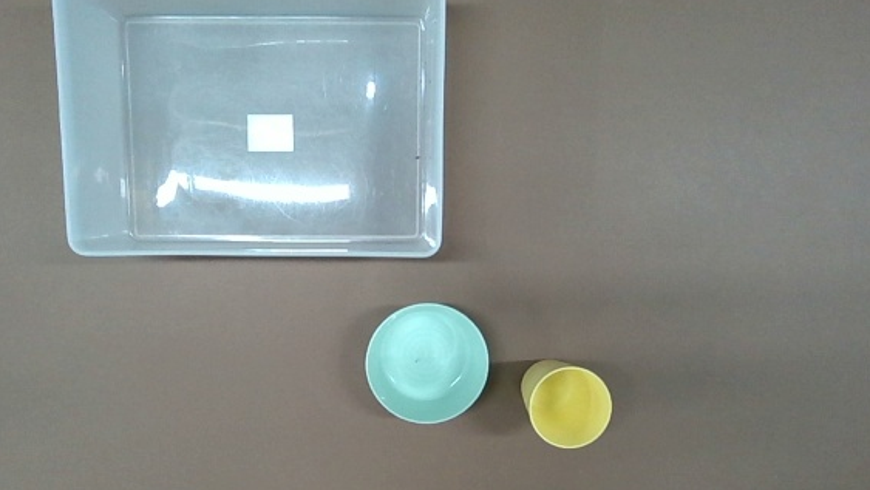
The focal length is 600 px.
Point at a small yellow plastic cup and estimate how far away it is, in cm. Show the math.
Pixel: (567, 405)
Endpoints: (524, 404), (612, 404)
Apparent size = 612 - 524 = 88 px
True size ~ 8.1 cm
Depth = focal length * true size / apparent size = 600 * 8.1 / 88 = 55.2 cm
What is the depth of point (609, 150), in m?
0.596
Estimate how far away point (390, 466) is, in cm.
63.8
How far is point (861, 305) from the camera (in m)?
0.617
